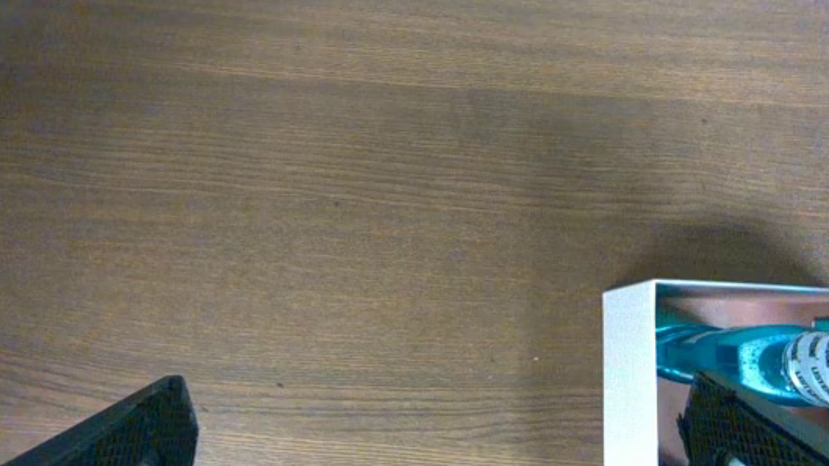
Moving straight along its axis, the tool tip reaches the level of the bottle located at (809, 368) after 102 millimeters.
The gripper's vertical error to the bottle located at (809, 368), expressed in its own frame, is 85 millimeters down.
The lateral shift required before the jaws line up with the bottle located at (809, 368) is 163 millimeters to the right.
